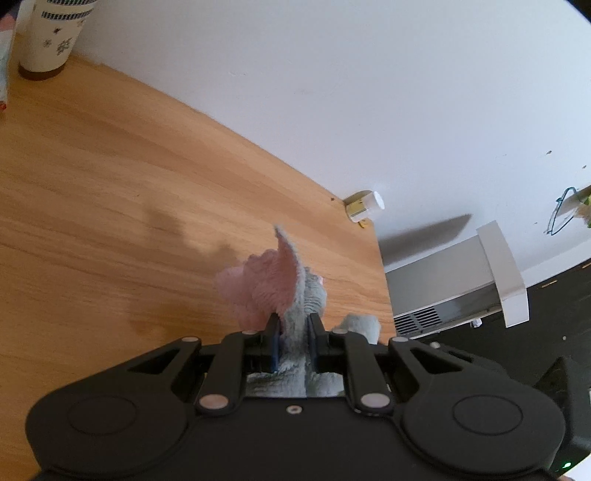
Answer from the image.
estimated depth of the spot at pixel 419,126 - 36.8 cm
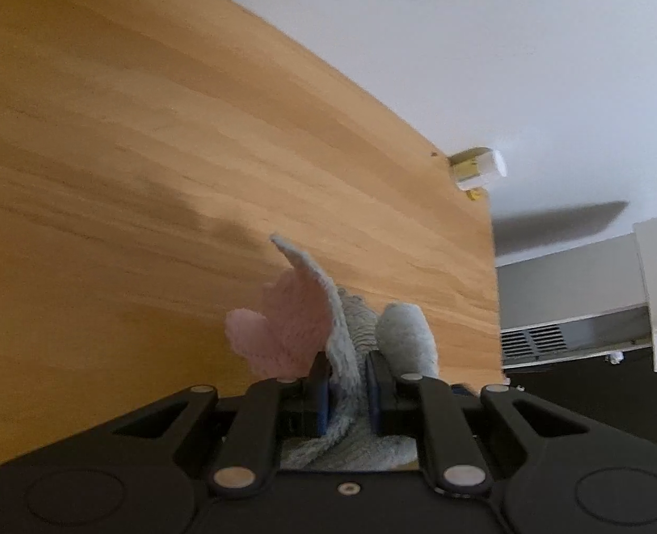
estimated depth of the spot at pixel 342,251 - 32.4 cm
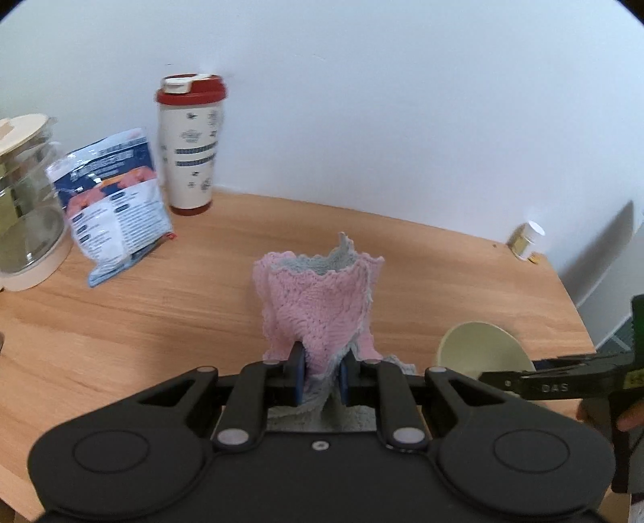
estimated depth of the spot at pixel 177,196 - 35.0 cm
